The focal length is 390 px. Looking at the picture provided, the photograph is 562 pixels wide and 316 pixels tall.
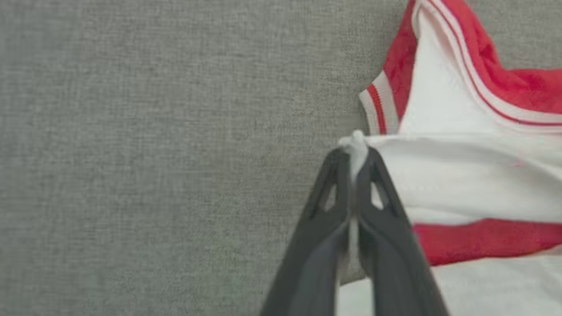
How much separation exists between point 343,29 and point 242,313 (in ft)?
0.419

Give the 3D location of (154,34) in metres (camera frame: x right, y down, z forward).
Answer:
(-0.053, -0.053, 0.171)

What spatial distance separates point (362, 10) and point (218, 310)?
142 millimetres

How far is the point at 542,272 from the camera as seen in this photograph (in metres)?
0.147

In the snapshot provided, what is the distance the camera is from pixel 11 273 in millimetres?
162

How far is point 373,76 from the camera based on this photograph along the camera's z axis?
0.168m

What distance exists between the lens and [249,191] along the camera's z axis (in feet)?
0.539

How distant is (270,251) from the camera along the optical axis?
0.163 meters

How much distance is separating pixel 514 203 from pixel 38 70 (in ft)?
0.639

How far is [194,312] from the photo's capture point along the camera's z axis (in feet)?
0.533

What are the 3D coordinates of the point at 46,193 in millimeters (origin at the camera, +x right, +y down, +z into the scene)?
(-90, 13, 164)

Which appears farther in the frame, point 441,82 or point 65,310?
point 65,310

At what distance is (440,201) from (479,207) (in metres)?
0.016

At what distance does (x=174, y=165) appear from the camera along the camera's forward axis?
165mm

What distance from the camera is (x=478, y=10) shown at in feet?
0.564

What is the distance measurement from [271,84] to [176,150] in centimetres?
4.8

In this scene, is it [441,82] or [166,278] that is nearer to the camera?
[441,82]

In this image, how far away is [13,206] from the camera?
0.538ft

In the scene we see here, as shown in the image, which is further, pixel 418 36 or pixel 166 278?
pixel 166 278

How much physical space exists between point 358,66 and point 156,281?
0.397ft

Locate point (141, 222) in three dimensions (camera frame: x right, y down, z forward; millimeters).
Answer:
(-54, 25, 164)
